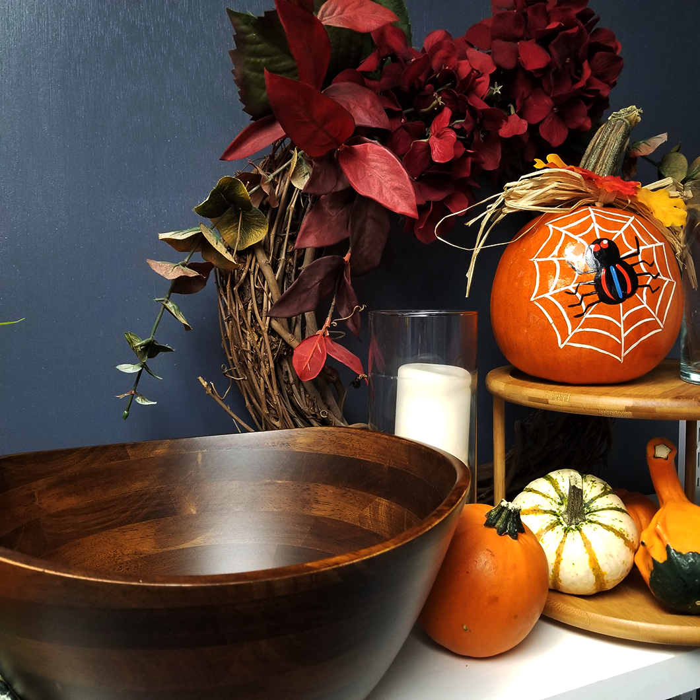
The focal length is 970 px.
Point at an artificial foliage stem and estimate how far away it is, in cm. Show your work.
Location: (154, 329)
Endpoints: (121, 418), (193, 244)
Apparent size = √((193 - 121)² + (418 - 244)²) = 188 px
Real size ≈ 17.8 cm
Depth = focal length × real size / apparent size = 970 × 17.8 / 188 = 91.8 cm
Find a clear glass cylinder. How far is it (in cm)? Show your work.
Location: (426, 378)
Endpoints: (406, 312), (470, 499)
Apparent size = √((470 - 406)² + (499 - 312)²) = 198 px
Real size ≈ 18.8 cm
Depth = focal length × real size / apparent size = 970 × 18.8 / 198 = 92.1 cm
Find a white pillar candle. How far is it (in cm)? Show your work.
Location: (434, 407)
Endpoints: (415, 363), (465, 463)
Apparent size = √((465 - 415)² + (463 - 363)²) = 112 px
Real size ≈ 10.5 cm
Depth = focal length × real size / apparent size = 970 × 10.5 / 112 = 90.9 cm
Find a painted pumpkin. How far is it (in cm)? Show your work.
Location: (587, 298)
Endpoints: (490, 315), (679, 279)
Apparent size = √((679 - 490)² + (315 - 279)²) = 192 px
Real size ≈ 17.7 cm
Depth = focal length × real size / apparent size = 970 × 17.7 / 192 = 89.4 cm
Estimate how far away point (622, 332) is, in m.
0.872
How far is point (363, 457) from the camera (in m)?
0.826
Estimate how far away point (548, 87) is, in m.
0.982
